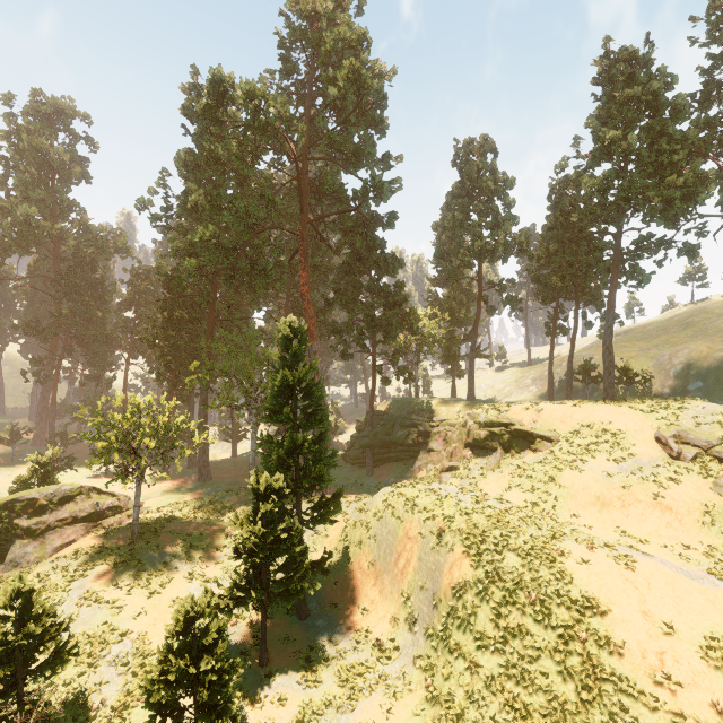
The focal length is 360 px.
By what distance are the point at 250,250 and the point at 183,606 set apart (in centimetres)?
3390

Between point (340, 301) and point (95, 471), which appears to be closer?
point (340, 301)

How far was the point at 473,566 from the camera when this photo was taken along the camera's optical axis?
1688 cm

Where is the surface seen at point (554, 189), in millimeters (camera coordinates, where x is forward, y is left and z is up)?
(38375, -20447, 18288)

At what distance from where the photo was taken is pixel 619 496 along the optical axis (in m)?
21.5

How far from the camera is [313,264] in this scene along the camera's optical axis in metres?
43.2

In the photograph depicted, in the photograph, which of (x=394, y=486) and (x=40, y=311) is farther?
(x=40, y=311)

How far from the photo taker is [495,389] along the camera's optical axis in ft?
206

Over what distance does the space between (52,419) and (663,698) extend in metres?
65.7

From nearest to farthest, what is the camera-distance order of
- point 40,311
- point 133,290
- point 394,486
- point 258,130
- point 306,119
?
point 394,486 < point 258,130 < point 306,119 < point 133,290 < point 40,311

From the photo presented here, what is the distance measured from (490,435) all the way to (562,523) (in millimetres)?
12072

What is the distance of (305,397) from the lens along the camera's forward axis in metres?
20.0

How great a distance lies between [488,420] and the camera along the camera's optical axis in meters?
31.5

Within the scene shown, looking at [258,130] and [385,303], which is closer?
[258,130]

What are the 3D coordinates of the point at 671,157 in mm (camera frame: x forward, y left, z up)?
(27281, -23402, 15388)

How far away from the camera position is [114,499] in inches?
1140

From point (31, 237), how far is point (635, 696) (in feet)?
237

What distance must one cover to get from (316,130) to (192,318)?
24.4 meters

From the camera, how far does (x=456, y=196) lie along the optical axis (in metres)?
40.6

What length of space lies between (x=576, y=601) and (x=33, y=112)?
83.2m

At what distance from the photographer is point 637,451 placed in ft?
77.8

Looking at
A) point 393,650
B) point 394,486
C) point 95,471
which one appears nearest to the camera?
point 393,650

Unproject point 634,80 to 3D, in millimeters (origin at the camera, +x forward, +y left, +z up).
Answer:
(28969, -21862, 22496)
